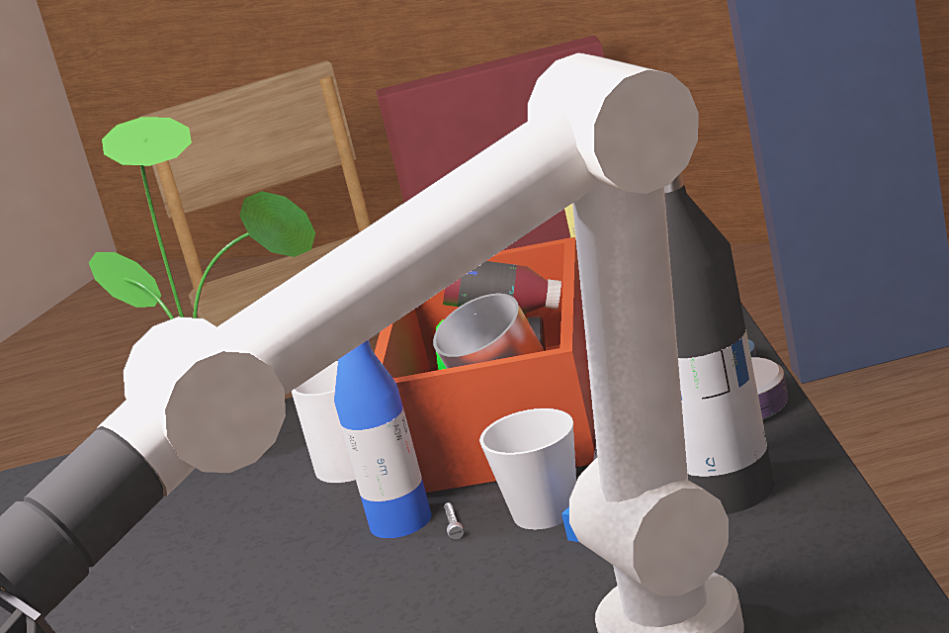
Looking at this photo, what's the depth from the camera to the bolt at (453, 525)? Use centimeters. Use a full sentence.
The range from the camera to the bolt at (453, 525) is 168 centimeters.
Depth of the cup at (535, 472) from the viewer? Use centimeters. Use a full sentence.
The camera sees the cup at (535, 472) at a depth of 163 centimeters.
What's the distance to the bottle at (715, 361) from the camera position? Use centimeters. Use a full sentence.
The bottle at (715, 361) has a depth from the camera of 156 centimeters.
